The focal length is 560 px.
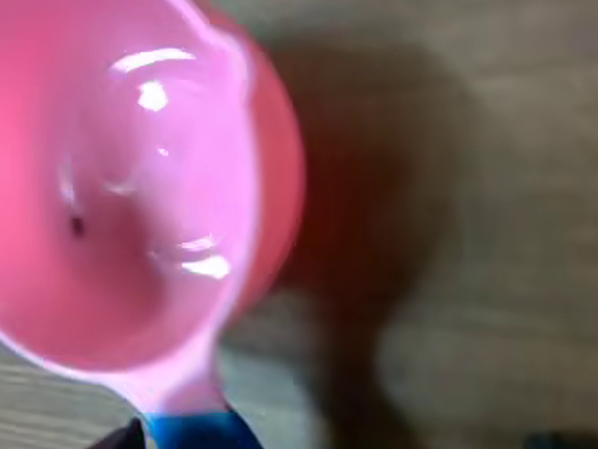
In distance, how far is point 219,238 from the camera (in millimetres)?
123

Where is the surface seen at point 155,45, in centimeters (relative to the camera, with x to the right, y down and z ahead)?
(-2.9, -3.6, 11.7)

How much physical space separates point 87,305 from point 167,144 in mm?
38

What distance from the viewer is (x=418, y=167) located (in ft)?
0.355

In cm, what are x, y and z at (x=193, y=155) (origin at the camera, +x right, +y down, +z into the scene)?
(-2.2, -1.5, 12.4)

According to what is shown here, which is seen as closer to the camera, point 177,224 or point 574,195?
point 574,195

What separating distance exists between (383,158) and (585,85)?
3.8 centimetres

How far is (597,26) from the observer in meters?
0.094

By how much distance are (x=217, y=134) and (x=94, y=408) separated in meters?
0.079

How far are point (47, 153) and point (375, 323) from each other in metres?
0.081

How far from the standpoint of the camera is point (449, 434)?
10.2 centimetres

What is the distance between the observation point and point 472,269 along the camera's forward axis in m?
0.102

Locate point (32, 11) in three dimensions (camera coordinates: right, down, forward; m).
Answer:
(-0.049, -0.040, 0.110)

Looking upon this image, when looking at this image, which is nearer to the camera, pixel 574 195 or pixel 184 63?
pixel 574 195

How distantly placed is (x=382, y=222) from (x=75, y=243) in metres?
0.069

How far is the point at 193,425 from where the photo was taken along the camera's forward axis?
98mm

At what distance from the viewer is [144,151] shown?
0.419 feet

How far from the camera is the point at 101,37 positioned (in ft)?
0.383

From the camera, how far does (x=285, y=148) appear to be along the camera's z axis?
103mm

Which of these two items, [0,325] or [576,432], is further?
[0,325]

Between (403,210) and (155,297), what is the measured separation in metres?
0.057
